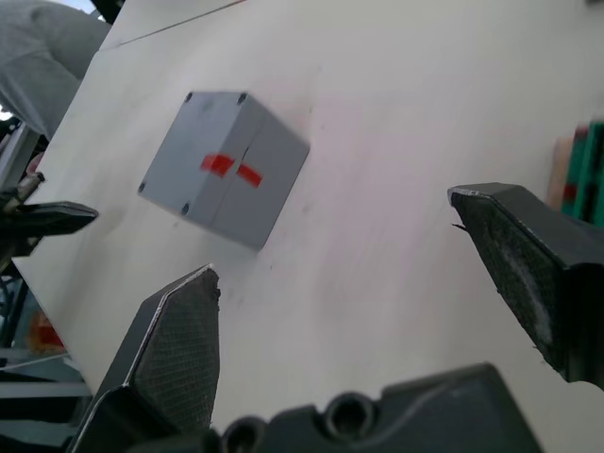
The point at (42,285) has a depth from the camera of 36.9 centimetres.
The distance between the lens and the point at (275,276) is 18.4 centimetres.
Of the point at (521,301) and the point at (527,141), the one with the larger depth is the point at (527,141).
The distance from the camera to the point at (339,81) is 22.6 centimetres.
The photo places the point at (407,350) at a depth of 13.7 centimetres.
The distance of the point at (149,338) from the point at (275,276) is about 11.3 centimetres.
The vector from the point at (521,301) to the point at (339,81) has a length of 18.4 centimetres.
